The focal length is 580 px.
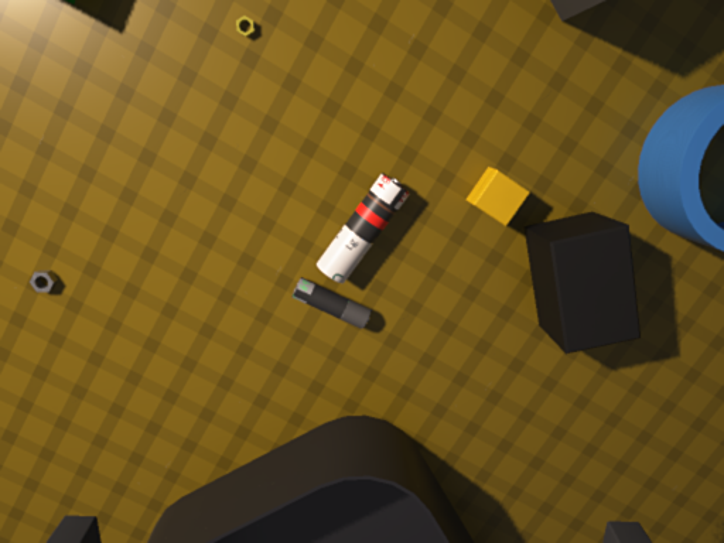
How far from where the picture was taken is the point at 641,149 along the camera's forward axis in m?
0.361

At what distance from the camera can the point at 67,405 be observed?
1.296 feet

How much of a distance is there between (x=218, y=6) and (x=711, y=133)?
283mm

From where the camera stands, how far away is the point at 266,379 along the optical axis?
15.49 inches

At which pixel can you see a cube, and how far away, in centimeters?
[498,195], 34.2 centimeters

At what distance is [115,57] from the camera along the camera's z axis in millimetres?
341

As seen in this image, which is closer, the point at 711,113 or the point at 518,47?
the point at 711,113

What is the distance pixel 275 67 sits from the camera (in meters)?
0.344

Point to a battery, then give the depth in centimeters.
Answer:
[362, 228], 34.8 centimeters

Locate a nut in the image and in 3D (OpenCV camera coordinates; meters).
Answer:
(252, 26), at (-0.063, -0.141, 0.333)

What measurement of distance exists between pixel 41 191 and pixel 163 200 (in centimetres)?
7.5

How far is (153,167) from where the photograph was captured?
35.7cm

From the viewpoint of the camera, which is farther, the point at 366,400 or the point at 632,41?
the point at 366,400

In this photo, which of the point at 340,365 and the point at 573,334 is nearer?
the point at 573,334

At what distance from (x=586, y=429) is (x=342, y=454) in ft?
0.582

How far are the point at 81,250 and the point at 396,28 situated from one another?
0.239 meters

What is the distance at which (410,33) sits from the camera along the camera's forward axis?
34.1cm

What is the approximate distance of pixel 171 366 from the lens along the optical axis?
0.390 metres

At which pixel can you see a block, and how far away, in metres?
(583, 280), 0.326 metres

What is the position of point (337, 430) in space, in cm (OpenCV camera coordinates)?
(-1.6, 10.6, 38.6)

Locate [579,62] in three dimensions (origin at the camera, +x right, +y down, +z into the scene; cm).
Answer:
(13.0, -12.5, 34.7)
